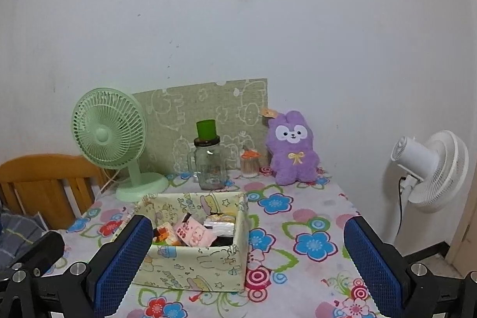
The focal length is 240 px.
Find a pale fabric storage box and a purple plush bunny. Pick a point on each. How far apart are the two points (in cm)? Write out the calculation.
Pale fabric storage box: at (175, 267), depth ≈ 29.7 cm
Purple plush bunny: at (289, 137), depth ≈ 65.2 cm
Offset in the image plane ≈ 29.4 cm
Depth offset = 65.2 − 29.7 = 35.5 cm
Total distance = √(offset in the image plane² + depth offset²) = √(29.4² + 35.5²) = 46.1 cm
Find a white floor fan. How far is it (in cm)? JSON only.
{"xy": [436, 165], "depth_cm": 58.5}
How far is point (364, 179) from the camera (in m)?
0.815
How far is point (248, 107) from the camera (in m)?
0.727
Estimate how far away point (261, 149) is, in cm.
77.0
